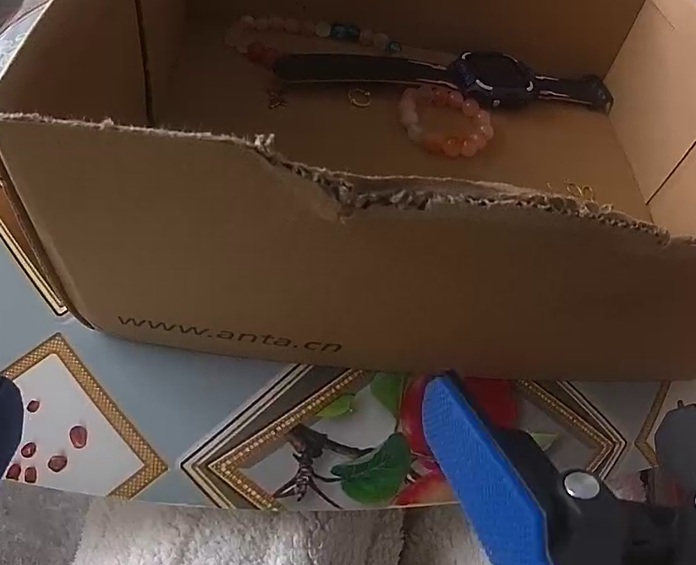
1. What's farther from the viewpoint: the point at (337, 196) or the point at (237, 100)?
point at (237, 100)
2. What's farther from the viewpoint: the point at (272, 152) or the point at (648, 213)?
point at (648, 213)
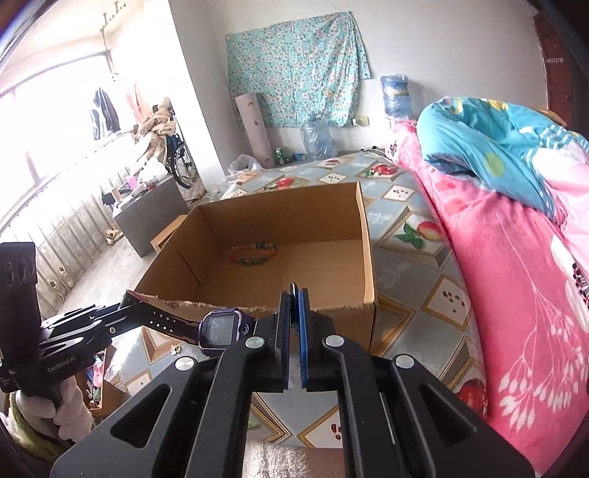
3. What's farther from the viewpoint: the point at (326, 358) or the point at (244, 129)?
point at (244, 129)
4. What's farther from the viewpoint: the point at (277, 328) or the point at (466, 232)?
point at (466, 232)
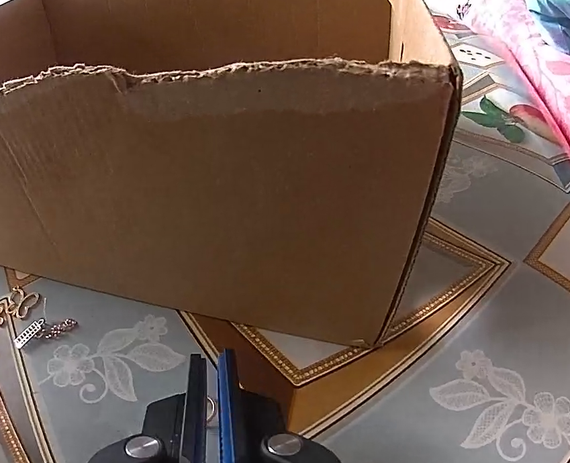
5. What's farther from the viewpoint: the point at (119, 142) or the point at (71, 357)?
point at (71, 357)
